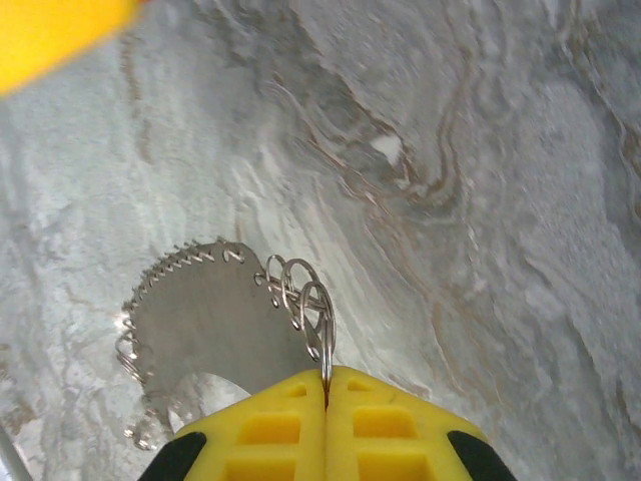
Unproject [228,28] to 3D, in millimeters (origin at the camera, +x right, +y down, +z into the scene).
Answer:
(-70, -161, 294)

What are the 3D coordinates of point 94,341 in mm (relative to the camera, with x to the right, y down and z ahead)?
(-141, 62, 240)

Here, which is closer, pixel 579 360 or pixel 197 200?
pixel 579 360

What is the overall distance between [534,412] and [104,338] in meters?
0.254

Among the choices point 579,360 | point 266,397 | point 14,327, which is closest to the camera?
point 266,397

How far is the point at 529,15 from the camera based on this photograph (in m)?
0.276

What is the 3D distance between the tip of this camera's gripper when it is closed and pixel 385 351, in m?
0.140

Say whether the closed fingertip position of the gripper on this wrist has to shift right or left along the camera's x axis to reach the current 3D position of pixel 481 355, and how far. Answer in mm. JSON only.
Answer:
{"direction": "right", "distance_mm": 89}

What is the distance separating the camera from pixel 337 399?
2.96 inches

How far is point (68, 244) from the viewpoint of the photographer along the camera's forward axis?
25.8cm

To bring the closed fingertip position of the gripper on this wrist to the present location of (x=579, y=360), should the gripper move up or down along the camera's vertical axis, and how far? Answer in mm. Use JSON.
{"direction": "down", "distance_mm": 31}

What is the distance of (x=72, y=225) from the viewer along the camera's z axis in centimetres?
26.2

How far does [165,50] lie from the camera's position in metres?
0.293

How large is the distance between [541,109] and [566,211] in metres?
0.072

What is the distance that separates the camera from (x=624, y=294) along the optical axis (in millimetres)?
223

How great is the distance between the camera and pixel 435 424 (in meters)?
0.065

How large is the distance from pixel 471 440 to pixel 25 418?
274mm

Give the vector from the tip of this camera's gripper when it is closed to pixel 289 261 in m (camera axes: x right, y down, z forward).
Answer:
(-0.021, -0.023, 0.147)

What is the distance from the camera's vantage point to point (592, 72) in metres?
0.261

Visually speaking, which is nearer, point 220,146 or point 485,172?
point 485,172

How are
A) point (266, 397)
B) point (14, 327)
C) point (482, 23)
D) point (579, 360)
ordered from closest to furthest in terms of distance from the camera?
point (266, 397)
point (579, 360)
point (14, 327)
point (482, 23)

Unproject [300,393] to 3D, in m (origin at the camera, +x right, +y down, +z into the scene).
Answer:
(-0.004, 0.032, 0.081)

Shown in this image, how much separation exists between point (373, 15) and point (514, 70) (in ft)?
0.356

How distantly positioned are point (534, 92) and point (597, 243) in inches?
4.21

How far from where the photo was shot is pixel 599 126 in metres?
0.250

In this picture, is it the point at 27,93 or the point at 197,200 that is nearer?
the point at 197,200

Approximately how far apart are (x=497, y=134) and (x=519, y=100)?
30 millimetres
